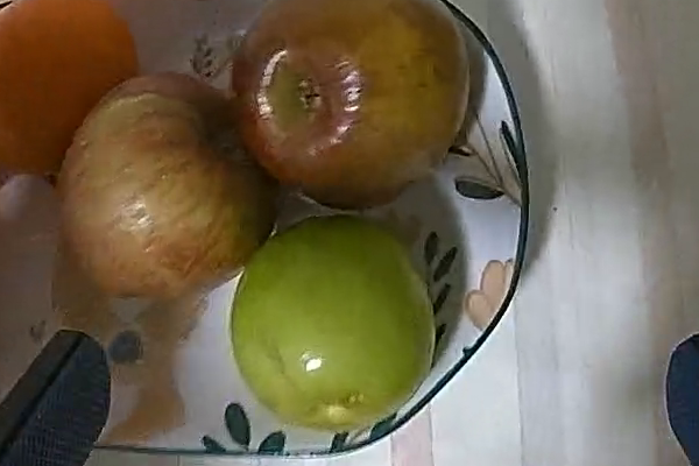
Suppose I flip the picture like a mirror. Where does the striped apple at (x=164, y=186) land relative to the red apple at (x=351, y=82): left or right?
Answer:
right
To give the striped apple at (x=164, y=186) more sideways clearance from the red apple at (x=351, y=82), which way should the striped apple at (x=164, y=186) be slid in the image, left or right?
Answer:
left
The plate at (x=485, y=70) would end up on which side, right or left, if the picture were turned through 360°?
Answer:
right
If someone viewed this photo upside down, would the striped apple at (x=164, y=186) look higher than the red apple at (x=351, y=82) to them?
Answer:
yes
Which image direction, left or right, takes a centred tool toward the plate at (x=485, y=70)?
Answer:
right
